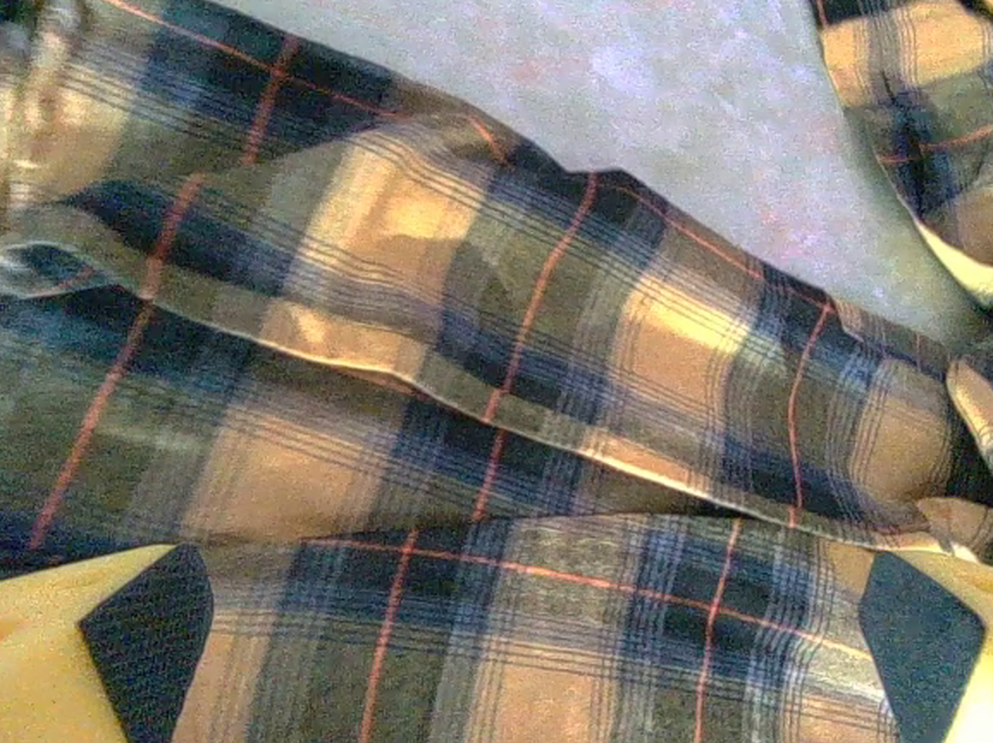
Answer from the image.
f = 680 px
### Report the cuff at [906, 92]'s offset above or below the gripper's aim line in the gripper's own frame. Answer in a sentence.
The cuff at [906, 92] is 0.3 inches up.

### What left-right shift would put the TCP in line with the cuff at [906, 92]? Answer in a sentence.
It comes to 8.0 inches right.

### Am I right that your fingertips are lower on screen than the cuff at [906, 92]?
Yes.

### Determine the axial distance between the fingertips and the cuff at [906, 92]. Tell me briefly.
12.9 inches.

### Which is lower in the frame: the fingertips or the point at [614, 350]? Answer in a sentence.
The fingertips are lower in the frame.

